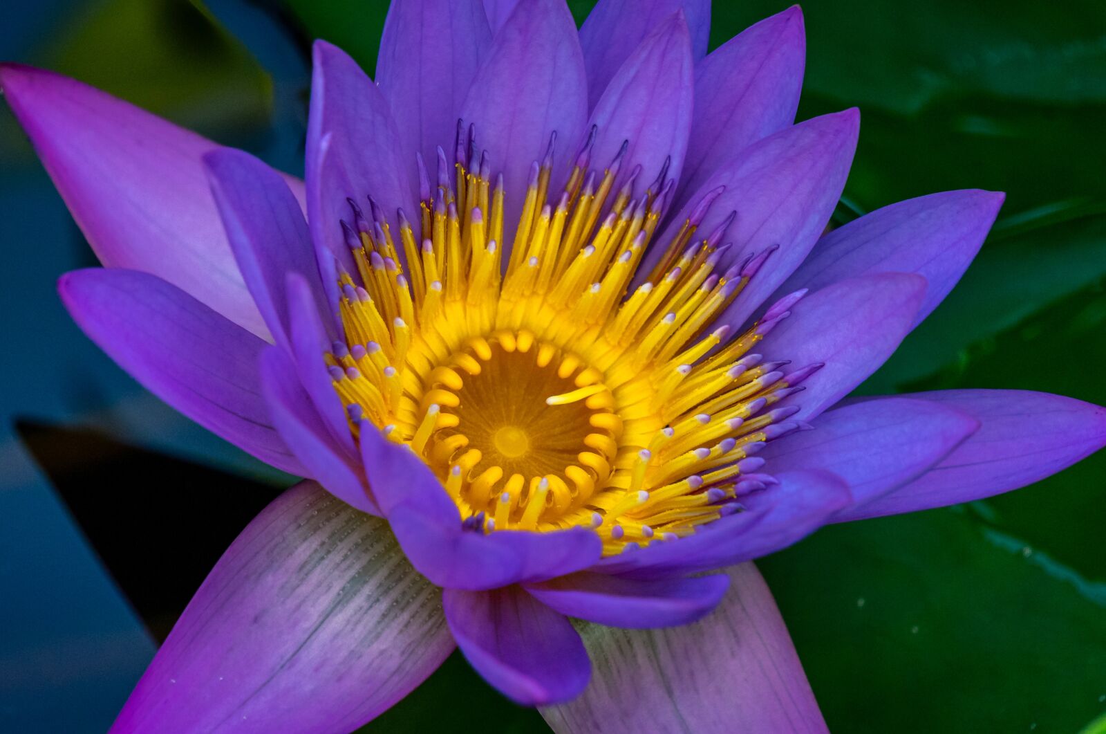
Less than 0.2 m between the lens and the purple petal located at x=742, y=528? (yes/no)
yes
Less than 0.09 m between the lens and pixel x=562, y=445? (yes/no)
no
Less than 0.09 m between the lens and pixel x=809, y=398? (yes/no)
no
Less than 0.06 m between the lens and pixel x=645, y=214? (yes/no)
no
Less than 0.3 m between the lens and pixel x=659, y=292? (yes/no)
yes
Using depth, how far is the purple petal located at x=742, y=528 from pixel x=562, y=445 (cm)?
4.9 cm
